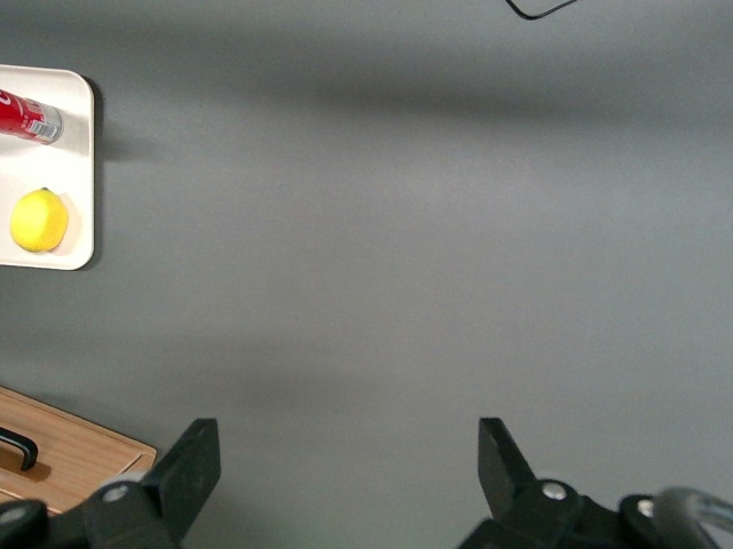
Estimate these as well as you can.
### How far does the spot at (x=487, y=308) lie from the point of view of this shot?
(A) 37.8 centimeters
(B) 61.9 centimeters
B

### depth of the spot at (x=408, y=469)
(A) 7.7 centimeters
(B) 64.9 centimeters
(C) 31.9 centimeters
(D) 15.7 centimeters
B

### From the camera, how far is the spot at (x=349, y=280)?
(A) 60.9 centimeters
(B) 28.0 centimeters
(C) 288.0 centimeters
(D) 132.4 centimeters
A

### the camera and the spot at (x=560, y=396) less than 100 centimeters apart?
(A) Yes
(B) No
A

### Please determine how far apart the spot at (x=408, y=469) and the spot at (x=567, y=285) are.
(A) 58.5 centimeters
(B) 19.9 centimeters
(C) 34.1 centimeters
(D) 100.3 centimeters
C

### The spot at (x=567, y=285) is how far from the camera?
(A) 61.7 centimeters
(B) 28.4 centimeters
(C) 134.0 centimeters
A

